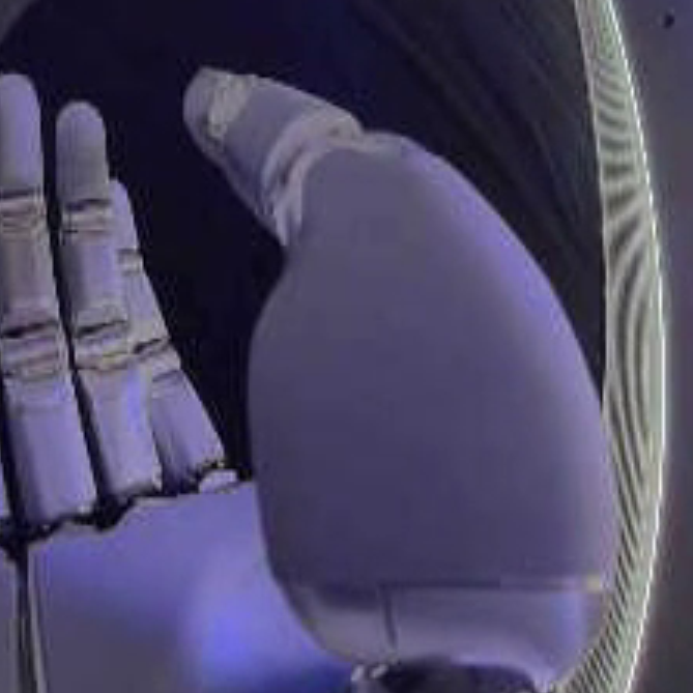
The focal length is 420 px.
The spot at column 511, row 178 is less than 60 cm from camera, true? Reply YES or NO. NO.
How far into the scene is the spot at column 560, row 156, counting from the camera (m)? Estimated at 1.479 m.
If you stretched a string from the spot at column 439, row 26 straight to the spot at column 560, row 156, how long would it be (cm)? Roughly 71.5 cm in a straight line.
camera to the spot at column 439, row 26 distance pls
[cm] Approximately 105.6 cm.
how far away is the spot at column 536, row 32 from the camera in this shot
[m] It's 1.495 m away.
